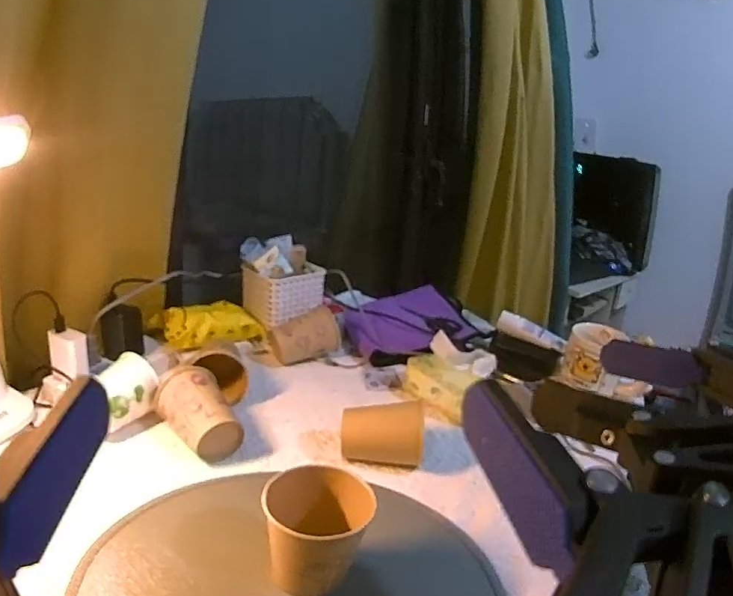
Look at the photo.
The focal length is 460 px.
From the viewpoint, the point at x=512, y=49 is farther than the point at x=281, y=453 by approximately 67.9 centimeters.
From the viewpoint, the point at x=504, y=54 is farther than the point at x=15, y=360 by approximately 70.6 centimeters.
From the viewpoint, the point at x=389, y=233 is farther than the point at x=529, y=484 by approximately 135.3 centimeters.
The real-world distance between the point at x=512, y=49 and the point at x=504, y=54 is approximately 3.6 centimeters.
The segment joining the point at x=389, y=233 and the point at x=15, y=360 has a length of 115.7 centimeters.
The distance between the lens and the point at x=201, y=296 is 68.3 centimeters.
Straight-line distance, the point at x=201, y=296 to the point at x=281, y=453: 32.4 centimeters.
